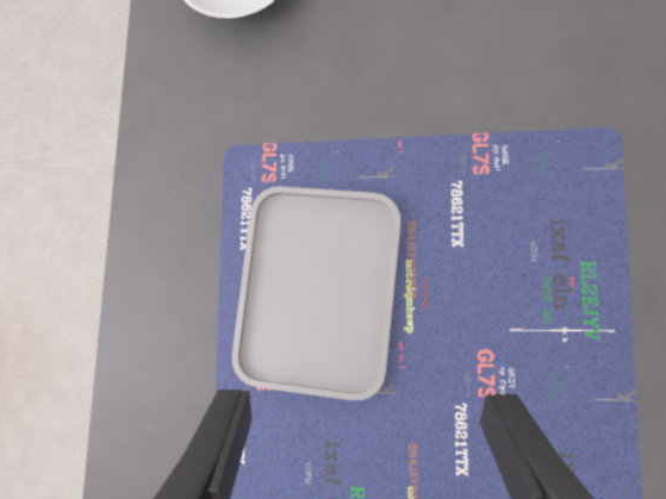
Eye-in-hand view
How far forward, along the gripper's axis, is the tray @ (317, 292) from the tips of the jaws?

24.9 centimetres

Please tell me the depth of the point at (609, 243) as seen from the camera.

37.0 centimetres

how far forward along the approach axis is the point at (323, 397) relative to the finger tips

19.8 centimetres

sideways offset the tray @ (317, 292) vs gripper

left: 3.3 centimetres

For alignment with the point at (609, 243), is a left correction of the hand required? Answer yes or no.

no

Before grasping the point at (323, 397), should you move the gripper right? Answer yes or no.

no

